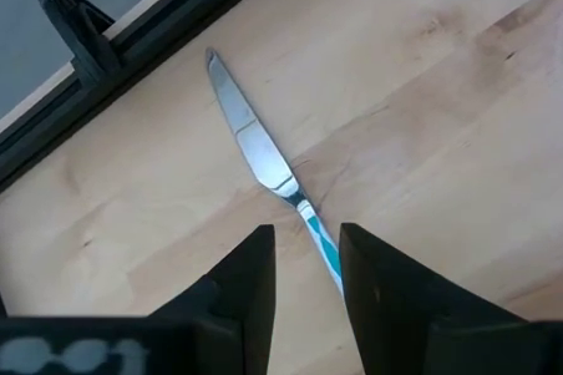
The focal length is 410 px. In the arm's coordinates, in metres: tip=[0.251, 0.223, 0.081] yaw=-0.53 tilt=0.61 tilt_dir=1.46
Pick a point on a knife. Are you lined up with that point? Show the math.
Knife: pixel (250, 137)
Spot straight below the gripper: (347, 247)
Error right in the picture ≈ -0.048 m
Error up in the picture ≈ 0.058 m
Picture right, in the arm's axes = (cos(yaw), sin(yaw)) = (cos(-0.53), sin(-0.53)) = (0.863, -0.506)
Picture up, in the arm's axes = (-sin(yaw), cos(yaw)) = (0.506, 0.863)
Move = error right × picture right + error up × picture up = -0.048 × (0.863, -0.506) + 0.058 × (0.506, 0.863) = (-0.012, 0.074) m
Goal = tip + move = (0.251, 0.223) + (-0.012, 0.074) = (0.239, 0.297) m
Length of the move = √((-0.012)² + 0.074²) = 0.075 m
Lined up (within 0.02 m)? 0.075 ≥ 0.02, so no
